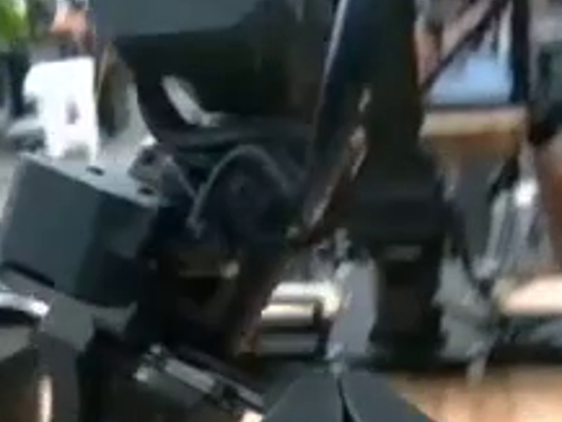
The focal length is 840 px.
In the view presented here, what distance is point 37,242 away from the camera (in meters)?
0.238

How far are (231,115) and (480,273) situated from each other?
1.727ft

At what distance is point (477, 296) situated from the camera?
729 millimetres

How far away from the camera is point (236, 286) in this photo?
27.1 cm

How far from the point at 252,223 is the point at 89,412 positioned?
0.285 feet

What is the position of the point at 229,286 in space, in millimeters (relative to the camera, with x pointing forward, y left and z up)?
(271, 17, -25)

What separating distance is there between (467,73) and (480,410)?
1.441 metres

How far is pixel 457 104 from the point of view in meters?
1.812

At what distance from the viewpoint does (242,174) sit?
0.859ft

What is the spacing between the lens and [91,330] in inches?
10.96

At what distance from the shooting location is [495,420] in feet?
1.938

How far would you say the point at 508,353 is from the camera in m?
0.662

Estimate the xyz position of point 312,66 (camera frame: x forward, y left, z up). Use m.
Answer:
(0.254, -0.009, 0.043)

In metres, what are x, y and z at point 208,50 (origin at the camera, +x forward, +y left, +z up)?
(0.228, 0.020, 0.043)

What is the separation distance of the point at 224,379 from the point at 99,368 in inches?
1.72

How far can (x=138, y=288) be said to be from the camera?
238mm

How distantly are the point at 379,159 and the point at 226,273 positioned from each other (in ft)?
1.205
